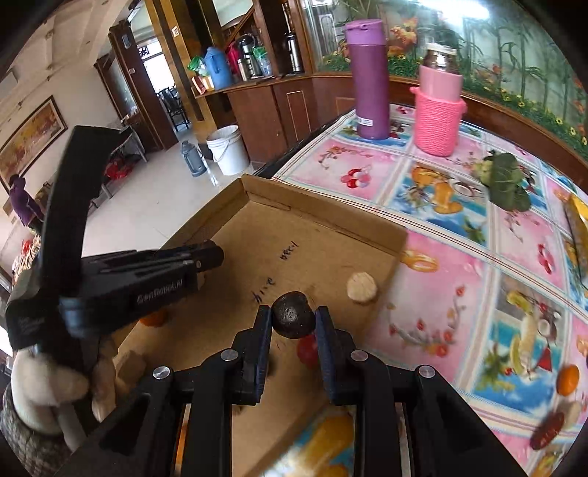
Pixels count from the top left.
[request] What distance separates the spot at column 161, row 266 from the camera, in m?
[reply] Close to 0.111 meters.
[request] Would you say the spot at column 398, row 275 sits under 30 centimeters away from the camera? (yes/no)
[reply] yes
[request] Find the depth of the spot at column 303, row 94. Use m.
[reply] It's roughly 1.115 meters from the lens.
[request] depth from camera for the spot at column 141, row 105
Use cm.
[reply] Approximately 224.6 centimeters.
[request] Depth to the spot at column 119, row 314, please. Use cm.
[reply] I'd say 7.6 centimeters.
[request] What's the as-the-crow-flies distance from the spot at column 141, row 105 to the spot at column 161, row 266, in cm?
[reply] Just about 373.0 centimeters.
